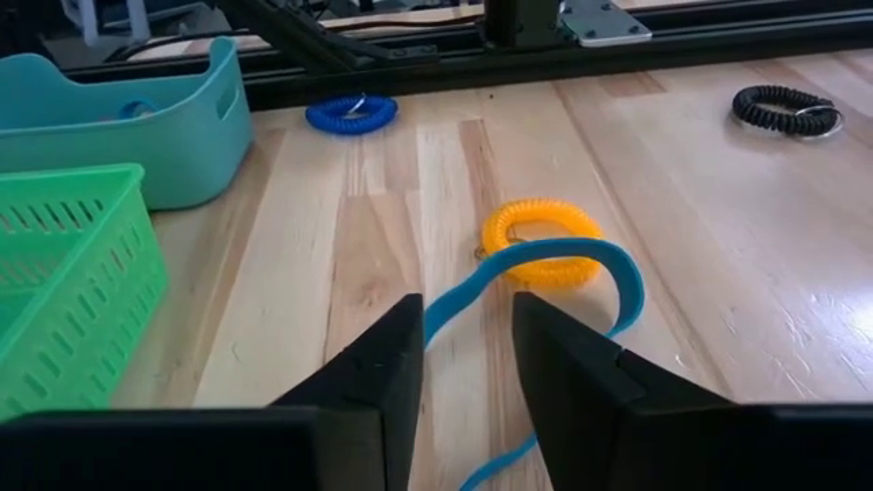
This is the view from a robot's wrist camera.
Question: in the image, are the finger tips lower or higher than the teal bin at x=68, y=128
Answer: lower

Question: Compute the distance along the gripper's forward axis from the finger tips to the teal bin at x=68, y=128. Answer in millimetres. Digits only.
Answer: 101

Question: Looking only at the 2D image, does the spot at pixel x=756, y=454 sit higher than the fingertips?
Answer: no

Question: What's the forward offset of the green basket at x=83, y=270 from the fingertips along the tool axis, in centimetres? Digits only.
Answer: 3.2

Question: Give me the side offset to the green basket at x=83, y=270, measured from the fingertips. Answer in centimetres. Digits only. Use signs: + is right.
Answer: -12.3

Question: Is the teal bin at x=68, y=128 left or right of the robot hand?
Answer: left

